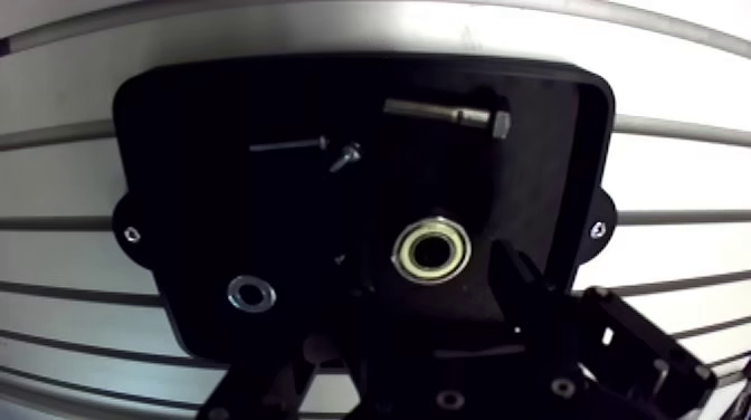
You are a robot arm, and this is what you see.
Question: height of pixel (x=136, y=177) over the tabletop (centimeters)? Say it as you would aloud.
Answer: two centimetres

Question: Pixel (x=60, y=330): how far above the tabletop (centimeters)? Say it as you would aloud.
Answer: zero centimetres

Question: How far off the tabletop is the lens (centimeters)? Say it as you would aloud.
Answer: seventeen centimetres

